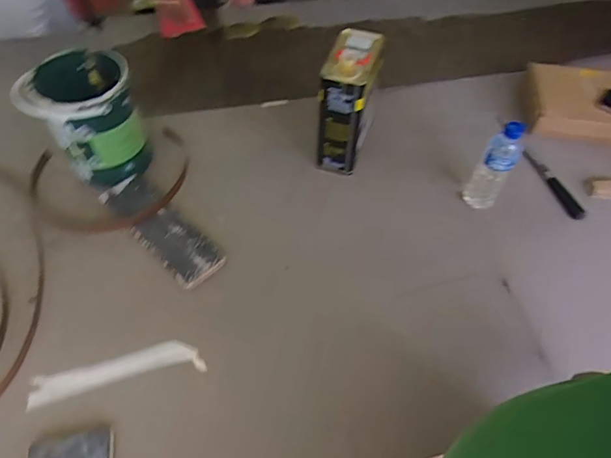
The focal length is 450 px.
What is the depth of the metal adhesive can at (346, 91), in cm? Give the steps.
Opposite edges: (358, 29), (332, 171)
True size ≈ 30.3 cm
Apparent size = √((358 - 332)² + (171 - 29)²) = 144 px
Distance from the camera = focal length × true size / apparent size = 450 × 30.3 / 144 = 94.7 cm
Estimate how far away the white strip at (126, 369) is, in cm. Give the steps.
Opposite edges: (30, 392), (199, 353)
True size ≈ 28.3 cm
Apparent size = √((199 - 30)² + (392 - 353)²) = 173 px
Distance from the camera = focal length × true size / apparent size = 450 × 28.3 / 173 = 73.6 cm
